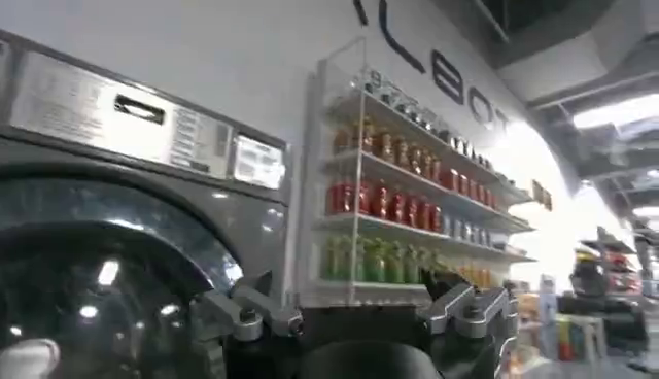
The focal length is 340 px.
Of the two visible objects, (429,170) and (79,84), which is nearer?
(79,84)

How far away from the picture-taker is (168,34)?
154.4cm

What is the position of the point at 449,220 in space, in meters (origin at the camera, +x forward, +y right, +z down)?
(2.581, 0.878, 0.186)

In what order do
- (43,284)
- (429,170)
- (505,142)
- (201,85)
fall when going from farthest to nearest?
(505,142) → (429,170) → (201,85) → (43,284)

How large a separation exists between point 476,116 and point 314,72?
2.280 meters

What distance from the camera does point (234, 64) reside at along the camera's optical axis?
5.755 feet

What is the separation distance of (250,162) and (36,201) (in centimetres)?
32.1

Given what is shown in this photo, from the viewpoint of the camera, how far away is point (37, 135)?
40.7cm

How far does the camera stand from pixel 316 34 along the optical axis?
86.71 inches

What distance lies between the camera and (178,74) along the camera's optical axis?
155.1 cm

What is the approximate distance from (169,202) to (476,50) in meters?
4.282

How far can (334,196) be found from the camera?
5.956 ft

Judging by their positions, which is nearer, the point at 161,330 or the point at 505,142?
the point at 161,330

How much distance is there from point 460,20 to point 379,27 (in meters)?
1.638

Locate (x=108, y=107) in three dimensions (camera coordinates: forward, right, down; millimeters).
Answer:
(470, -313, -123)

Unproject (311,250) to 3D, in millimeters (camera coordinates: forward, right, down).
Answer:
(1846, -119, 293)

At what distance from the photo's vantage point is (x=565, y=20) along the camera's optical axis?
3.522 metres

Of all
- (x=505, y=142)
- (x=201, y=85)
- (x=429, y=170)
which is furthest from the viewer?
(x=505, y=142)

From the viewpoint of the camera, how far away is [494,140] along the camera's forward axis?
3947mm

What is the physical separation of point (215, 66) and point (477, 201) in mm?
2048

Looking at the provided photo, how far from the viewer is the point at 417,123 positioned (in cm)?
206.8

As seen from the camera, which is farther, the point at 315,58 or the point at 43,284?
the point at 315,58

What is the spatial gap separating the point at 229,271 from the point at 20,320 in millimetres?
265
